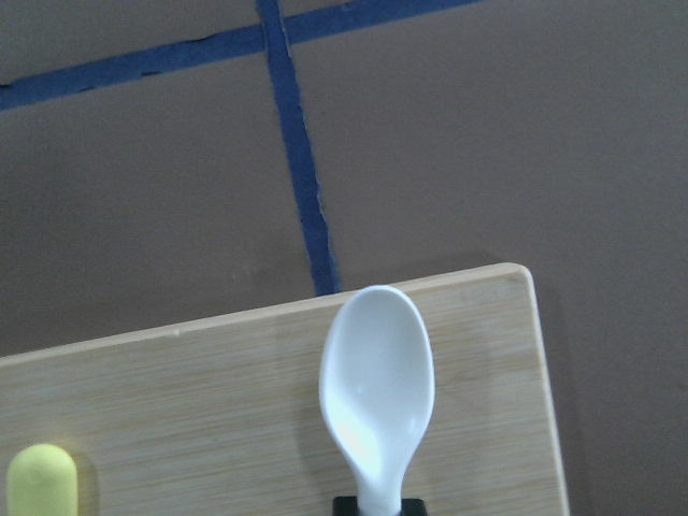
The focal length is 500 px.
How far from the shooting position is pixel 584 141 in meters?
0.18

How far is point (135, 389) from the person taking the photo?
16.8cm

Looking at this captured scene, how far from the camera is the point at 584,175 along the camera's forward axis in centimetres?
17.8

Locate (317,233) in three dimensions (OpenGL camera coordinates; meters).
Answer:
(-0.010, 0.010, -0.181)

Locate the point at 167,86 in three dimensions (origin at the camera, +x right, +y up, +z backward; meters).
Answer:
(-0.064, 0.063, -0.181)

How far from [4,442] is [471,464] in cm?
15.8

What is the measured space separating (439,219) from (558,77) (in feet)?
0.22

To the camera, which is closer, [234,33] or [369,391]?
[369,391]

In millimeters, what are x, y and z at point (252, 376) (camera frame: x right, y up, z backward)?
(-31, -39, -167)

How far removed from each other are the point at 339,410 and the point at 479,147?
103 mm

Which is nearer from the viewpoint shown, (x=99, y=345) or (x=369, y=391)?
(x=369, y=391)

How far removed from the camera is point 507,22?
0.18 meters

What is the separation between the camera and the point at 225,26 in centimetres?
18.0

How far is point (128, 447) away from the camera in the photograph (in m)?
0.17

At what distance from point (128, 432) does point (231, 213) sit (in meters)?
0.08

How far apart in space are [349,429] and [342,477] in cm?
3.4

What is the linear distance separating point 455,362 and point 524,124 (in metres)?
0.09

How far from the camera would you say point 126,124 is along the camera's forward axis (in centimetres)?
18.2

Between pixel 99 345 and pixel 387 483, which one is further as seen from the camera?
pixel 99 345

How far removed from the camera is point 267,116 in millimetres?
181

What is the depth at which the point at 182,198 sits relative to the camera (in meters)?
0.18
